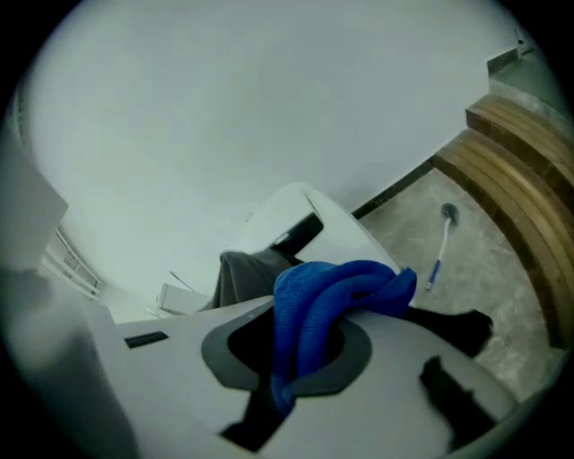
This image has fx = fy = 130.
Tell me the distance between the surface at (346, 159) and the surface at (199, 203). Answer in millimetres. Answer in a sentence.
distance from the surface at (346, 159) to the surface at (199, 203) is roughly 663 mm
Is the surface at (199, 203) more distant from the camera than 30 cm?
Yes
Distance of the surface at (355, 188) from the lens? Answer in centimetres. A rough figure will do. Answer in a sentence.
The range from the camera to the surface at (355, 188) is 58 cm.
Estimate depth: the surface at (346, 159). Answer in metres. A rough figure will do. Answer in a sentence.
Along the camera's viewing axis, the surface at (346, 159) is 0.48 m out.
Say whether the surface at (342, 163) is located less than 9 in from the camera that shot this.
No
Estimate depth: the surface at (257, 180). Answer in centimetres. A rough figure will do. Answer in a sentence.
From the viewpoint of this photo, the surface at (257, 180) is 51 cm away.
